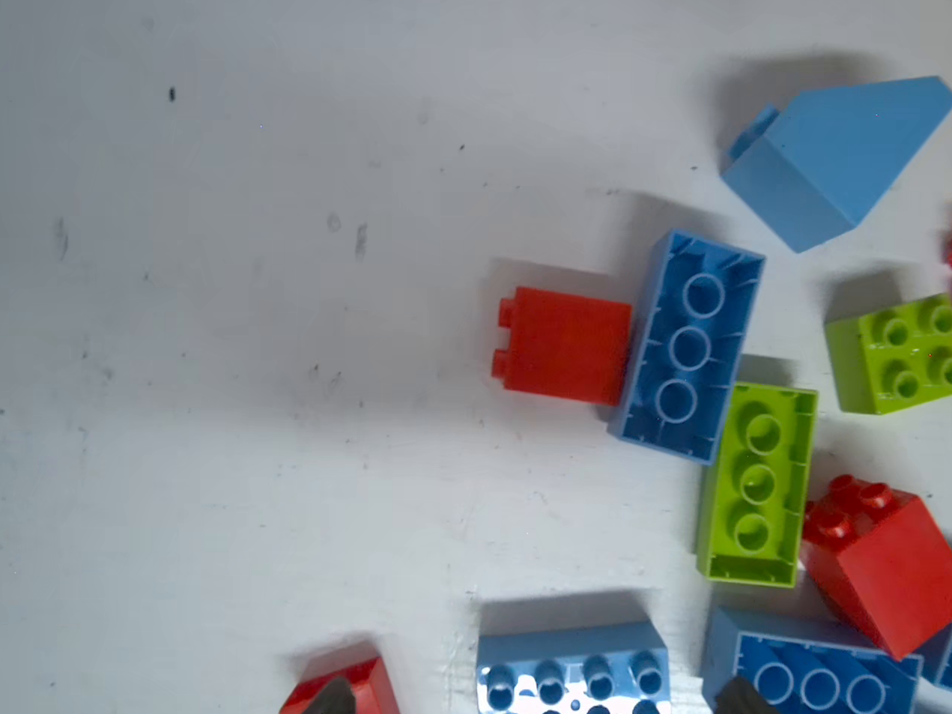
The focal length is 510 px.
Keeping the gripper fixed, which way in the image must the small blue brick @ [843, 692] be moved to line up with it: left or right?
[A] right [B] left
B
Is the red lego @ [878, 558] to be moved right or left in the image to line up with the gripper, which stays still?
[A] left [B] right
A
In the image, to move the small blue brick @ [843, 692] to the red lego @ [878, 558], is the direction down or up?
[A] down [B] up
B
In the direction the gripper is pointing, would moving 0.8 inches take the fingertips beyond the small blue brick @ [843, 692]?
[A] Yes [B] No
B
